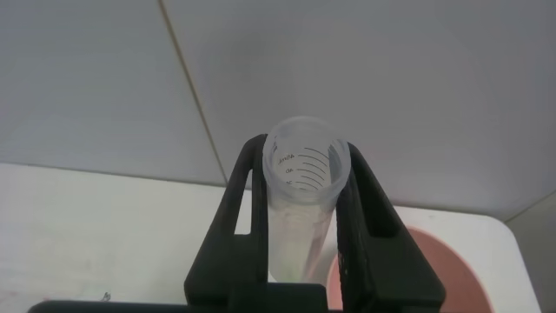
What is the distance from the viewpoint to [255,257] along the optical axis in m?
0.07

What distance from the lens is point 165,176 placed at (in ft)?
1.39

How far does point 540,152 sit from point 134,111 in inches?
16.51

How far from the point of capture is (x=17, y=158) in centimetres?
44.6

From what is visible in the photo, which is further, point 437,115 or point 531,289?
point 531,289

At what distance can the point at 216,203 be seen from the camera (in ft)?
1.32

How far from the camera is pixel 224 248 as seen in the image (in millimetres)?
76

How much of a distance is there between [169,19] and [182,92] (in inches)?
2.93

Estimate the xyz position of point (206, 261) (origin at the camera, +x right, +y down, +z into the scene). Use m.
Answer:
(-0.018, 0.026, 0.073)

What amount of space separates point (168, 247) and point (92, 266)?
9.9cm

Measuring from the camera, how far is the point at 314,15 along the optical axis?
0.636 feet

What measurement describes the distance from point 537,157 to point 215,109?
1.081 ft

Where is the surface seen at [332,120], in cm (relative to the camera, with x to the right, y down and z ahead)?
(5.5, -3.8, 27.6)

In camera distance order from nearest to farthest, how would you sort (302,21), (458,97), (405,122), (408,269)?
(408,269) < (302,21) < (458,97) < (405,122)

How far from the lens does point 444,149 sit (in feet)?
0.95

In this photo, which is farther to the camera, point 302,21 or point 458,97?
point 458,97

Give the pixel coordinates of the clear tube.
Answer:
(299, 209)

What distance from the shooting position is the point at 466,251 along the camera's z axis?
1.147 feet
